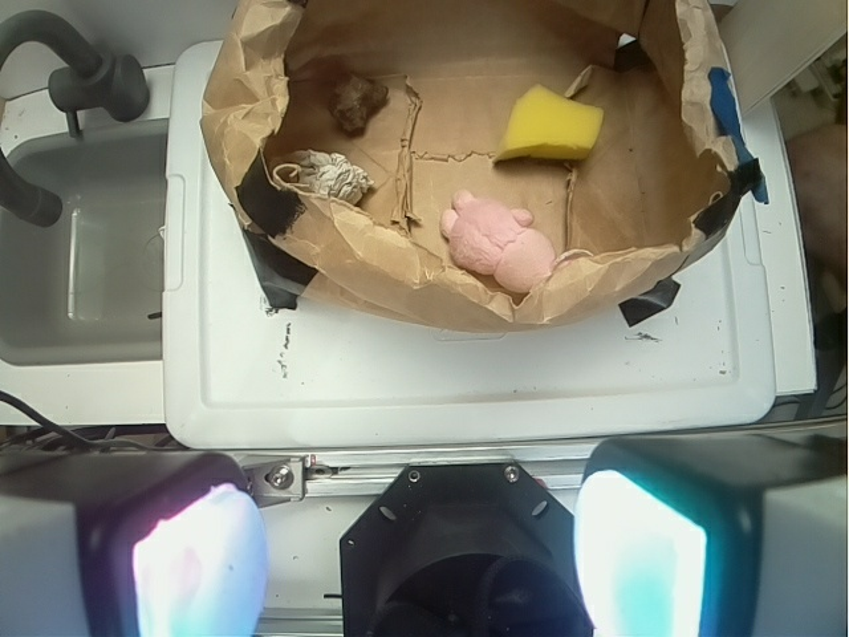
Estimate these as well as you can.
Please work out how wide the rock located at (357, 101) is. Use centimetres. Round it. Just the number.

3

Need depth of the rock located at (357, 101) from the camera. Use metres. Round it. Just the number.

0.27

